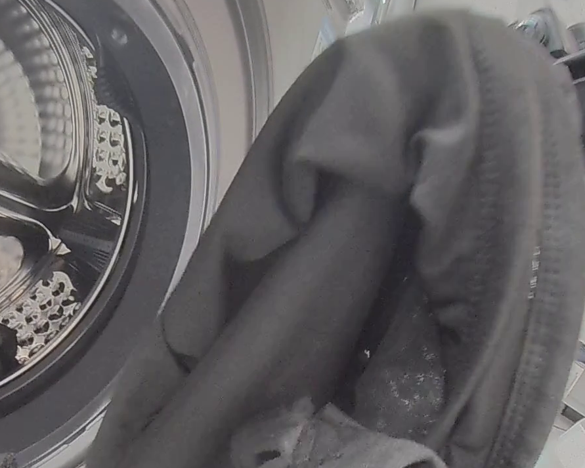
Of the two, the spot at (163, 195) and the spot at (203, 8), the farther is the spot at (163, 195).
The straight-line distance between the spot at (337, 139) and the spot at (109, 280) is 24.7 cm.
Of the spot at (109, 280) and the spot at (337, 139), the more distant from the viewpoint is the spot at (109, 280).
The difference in camera distance, the spot at (295, 12) minus the spot at (151, 29), is 10.3 cm.
From the viewpoint of this photo, the spot at (238, 14) is 20.0 cm away.
The direct distance between the spot at (295, 12) and the spot at (151, 29) works out to 14.3 cm.
